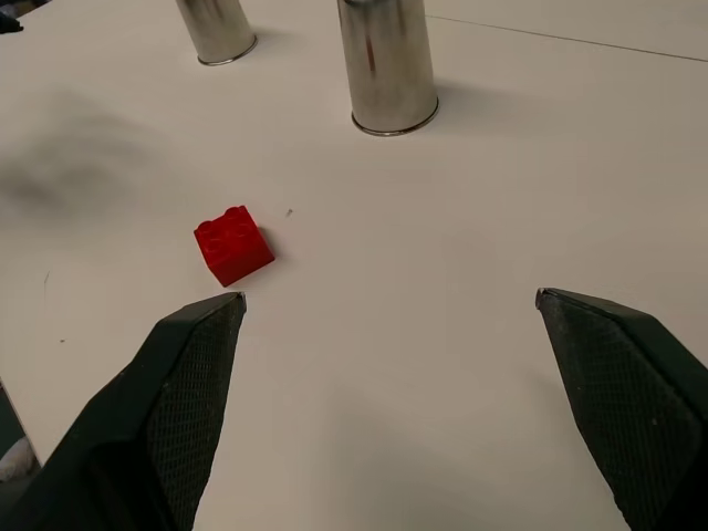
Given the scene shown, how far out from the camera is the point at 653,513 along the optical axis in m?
0.064

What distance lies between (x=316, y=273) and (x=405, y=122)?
0.120m

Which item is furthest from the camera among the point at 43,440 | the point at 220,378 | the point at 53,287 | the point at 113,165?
the point at 113,165

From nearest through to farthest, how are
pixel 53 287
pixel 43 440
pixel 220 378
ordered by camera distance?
1. pixel 220 378
2. pixel 43 440
3. pixel 53 287

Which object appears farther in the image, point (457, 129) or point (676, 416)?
point (457, 129)

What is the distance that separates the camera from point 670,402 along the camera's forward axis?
0.062 meters

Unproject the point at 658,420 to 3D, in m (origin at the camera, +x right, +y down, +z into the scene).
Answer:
(0.046, 0.023, 0.063)

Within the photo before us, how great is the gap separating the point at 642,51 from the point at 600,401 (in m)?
0.298

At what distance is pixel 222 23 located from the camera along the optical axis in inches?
14.50

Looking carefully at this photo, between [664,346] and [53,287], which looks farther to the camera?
[53,287]

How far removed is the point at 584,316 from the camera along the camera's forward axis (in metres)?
0.084

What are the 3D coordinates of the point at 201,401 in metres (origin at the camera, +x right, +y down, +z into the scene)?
(-0.025, 0.023, 0.074)

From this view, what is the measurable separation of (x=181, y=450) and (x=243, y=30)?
15.82 inches

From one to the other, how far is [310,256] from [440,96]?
15.2cm

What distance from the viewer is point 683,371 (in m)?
0.064

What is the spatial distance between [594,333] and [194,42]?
0.416 m

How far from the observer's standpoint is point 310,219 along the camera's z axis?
244mm

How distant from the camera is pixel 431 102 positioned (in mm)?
275

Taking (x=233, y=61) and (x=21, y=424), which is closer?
(x=21, y=424)

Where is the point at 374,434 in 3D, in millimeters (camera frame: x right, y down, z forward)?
(9, 56, 143)

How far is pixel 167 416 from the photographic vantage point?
62 mm

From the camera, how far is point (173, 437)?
6.3cm

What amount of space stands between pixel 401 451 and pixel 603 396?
0.076m
